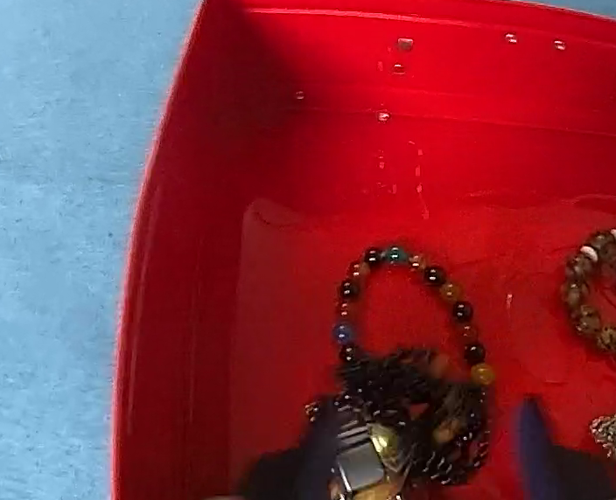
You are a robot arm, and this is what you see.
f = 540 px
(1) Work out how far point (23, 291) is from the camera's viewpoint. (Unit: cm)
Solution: 18.5
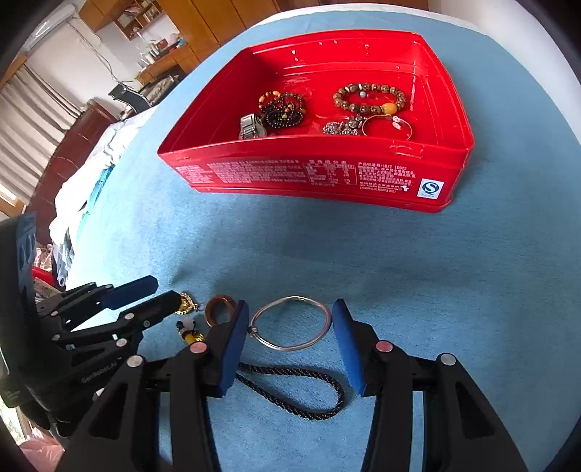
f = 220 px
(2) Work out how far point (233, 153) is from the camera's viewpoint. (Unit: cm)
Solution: 13.7
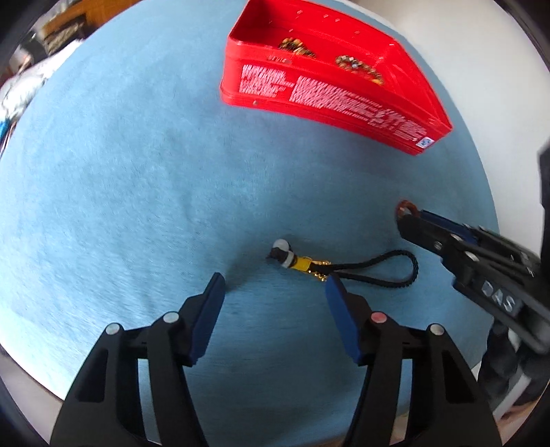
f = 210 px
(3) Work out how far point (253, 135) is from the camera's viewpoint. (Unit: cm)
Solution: 15.5
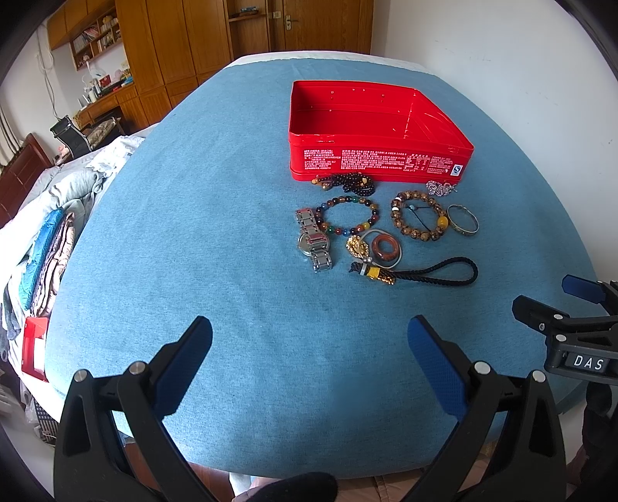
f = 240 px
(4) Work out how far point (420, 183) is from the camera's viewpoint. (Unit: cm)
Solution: 28.1
